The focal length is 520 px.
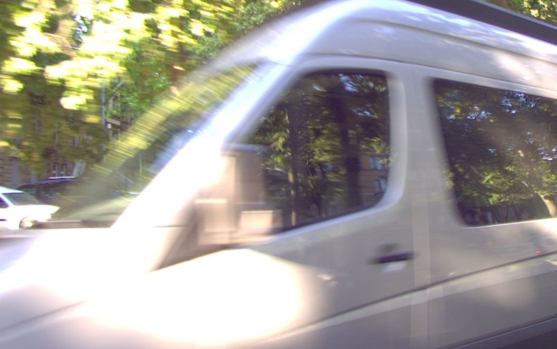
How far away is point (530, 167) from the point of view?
9.63 feet

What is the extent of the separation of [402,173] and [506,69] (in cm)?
110

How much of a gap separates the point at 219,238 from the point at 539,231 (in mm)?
2118

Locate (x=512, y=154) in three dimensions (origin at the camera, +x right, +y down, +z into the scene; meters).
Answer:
(1.39, -0.12, 2.95)

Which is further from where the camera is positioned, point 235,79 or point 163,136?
point 163,136

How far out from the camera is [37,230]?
2145 mm

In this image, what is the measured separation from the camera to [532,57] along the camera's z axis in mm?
3262

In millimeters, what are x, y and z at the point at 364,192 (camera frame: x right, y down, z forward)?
(384, 75, 2316)

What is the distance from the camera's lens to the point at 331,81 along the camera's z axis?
10.0 ft

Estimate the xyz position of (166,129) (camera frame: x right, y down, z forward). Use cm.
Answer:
(-72, -28, 358)

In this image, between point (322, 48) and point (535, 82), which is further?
point (535, 82)

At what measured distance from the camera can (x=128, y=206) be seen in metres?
1.95

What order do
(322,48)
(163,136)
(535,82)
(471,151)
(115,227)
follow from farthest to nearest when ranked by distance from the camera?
(163,136)
(535,82)
(471,151)
(322,48)
(115,227)

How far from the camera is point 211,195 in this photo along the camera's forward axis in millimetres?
1928

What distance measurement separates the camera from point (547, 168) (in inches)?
121

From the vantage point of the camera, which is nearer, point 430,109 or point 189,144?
point 189,144

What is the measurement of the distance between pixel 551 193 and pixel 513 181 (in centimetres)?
34

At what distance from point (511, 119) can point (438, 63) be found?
2.13 feet

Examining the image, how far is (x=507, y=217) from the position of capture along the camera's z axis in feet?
9.13

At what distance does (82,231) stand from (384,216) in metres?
1.23

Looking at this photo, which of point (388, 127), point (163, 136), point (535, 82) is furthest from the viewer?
point (163, 136)

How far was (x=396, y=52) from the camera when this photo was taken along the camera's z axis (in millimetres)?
2603

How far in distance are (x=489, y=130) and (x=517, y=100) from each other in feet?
1.30
